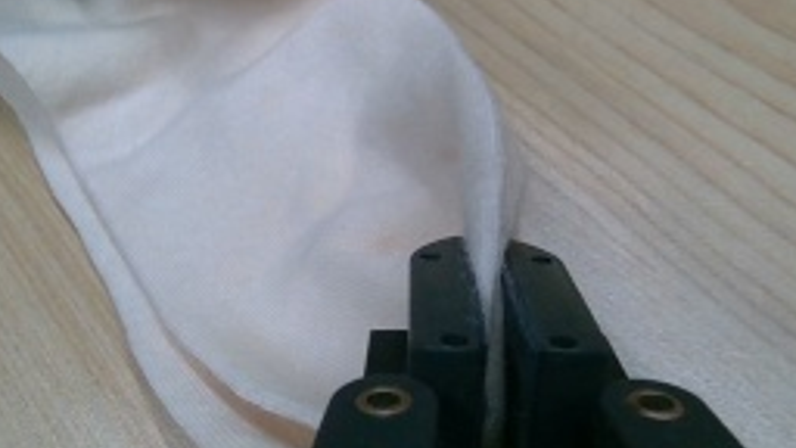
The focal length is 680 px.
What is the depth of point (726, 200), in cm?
12.9
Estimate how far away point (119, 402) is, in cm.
12.1
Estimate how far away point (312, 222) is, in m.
0.119
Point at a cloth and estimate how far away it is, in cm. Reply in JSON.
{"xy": [250, 98], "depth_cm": 14.5}
